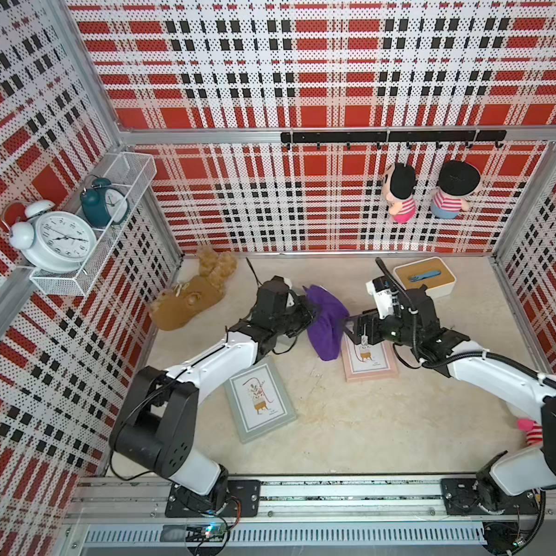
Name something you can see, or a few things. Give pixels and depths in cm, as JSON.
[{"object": "brown plush toy", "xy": [176, 306], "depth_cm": 98.1}, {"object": "doll with blue clothes", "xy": [458, 180], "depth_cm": 94.0}, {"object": "green picture frame", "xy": [259, 407], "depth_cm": 87.4}, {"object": "doll with pink clothes", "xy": [399, 186], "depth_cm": 99.3}, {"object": "black hook rail", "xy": [498, 137], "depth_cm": 90.0}, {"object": "teal alarm clock", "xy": [104, 205], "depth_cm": 72.1}]
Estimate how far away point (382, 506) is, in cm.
74.4
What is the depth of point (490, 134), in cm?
89.3
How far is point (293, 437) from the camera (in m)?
0.843
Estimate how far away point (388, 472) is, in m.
0.797
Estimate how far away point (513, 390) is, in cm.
50.6
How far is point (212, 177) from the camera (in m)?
1.035
